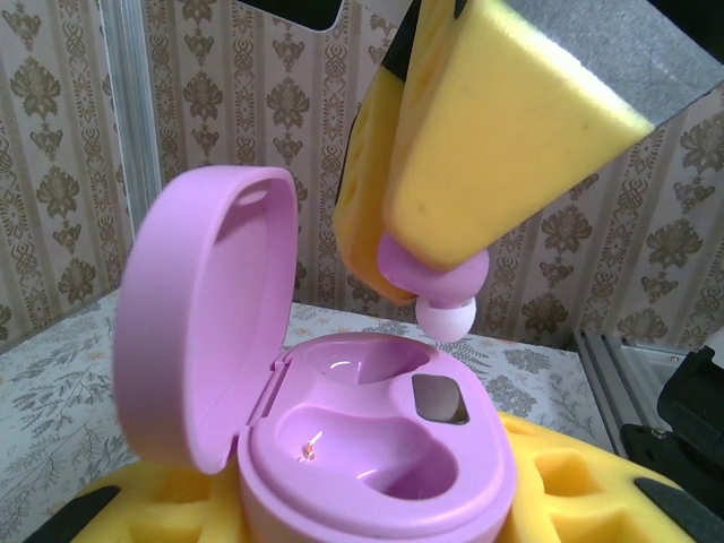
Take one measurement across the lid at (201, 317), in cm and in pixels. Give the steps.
Actual span ≈ 3.7 cm
Opposite edges: (174, 463), (230, 166)
Span in the image = √((230 − 174)² + (463 − 166)²) = 302 px
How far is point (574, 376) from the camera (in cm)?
56.9
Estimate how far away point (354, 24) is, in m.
0.592
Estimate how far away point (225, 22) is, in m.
0.630
